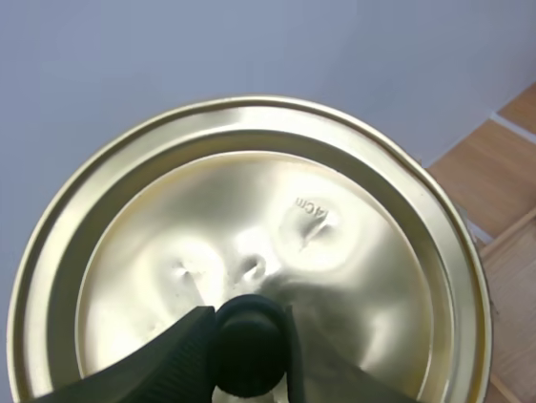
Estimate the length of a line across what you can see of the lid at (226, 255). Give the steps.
Actual size ≈ 17.1 cm
Endpoints: (30, 238), (483, 278)
Size in pixels = √((483 - 30)² + (278 - 238)²) = 455 px
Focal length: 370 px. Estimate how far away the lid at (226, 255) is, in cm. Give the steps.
Distance = focal length × actual size / size in pixels = 370 × 17.1 / 455 = 13.9 cm
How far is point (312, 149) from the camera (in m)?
0.147
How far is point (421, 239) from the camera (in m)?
0.143
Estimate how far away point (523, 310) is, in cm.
41.3
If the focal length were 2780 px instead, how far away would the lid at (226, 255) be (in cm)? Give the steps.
Distance = focal length × actual size / size in pixels = 2780 × 17.1 / 455 = 104.5 cm
